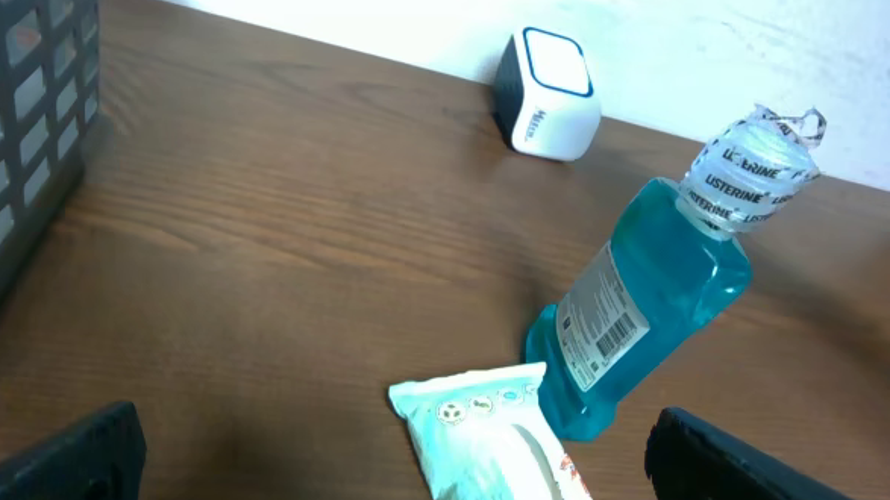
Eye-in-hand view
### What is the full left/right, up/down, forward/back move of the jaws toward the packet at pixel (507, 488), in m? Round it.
0.04 m right, 0.10 m down, 0.07 m forward.

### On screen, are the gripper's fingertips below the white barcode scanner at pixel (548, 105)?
Yes.

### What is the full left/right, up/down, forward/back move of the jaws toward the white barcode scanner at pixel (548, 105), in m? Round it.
0.13 m right, 0.00 m up, 0.41 m forward.

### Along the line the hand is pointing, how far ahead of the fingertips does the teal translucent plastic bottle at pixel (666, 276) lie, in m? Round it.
0.12 m.

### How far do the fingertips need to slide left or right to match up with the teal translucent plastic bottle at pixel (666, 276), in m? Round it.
0.11 m right.

